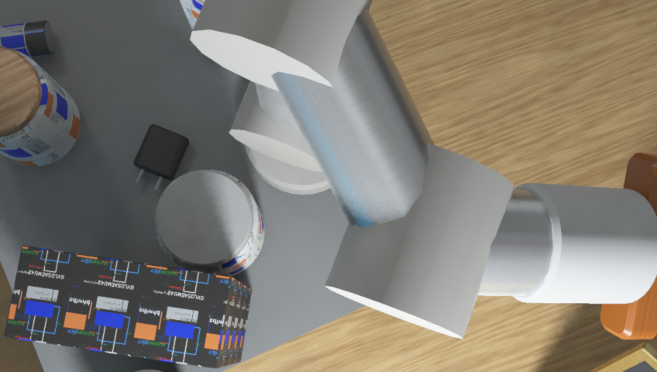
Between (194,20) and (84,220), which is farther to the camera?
(84,220)

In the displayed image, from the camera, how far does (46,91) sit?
78.7 centimetres

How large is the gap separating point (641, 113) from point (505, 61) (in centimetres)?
14.0

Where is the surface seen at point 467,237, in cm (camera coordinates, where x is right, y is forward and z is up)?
(7.7, 51.3, -2.8)

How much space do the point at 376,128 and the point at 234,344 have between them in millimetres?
336

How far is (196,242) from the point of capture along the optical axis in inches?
30.26

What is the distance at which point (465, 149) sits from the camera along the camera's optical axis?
895 millimetres

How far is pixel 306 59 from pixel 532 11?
506mm

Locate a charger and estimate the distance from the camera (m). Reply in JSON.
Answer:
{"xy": [160, 153], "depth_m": 0.875}

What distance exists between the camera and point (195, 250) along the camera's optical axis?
0.768 metres

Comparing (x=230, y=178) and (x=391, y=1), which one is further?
(x=391, y=1)

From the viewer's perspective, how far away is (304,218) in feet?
2.898

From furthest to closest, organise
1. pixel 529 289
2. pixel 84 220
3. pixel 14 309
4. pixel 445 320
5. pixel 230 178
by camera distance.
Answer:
pixel 84 220 → pixel 230 178 → pixel 14 309 → pixel 529 289 → pixel 445 320

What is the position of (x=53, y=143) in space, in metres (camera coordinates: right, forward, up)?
(-0.250, 0.842, 0.038)

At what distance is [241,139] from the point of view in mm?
756

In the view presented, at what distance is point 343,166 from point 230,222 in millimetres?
279

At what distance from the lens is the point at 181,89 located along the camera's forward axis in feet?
2.963

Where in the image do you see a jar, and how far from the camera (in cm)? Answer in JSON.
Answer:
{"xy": [209, 223], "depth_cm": 77.1}

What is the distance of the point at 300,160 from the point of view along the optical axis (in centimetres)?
74.4
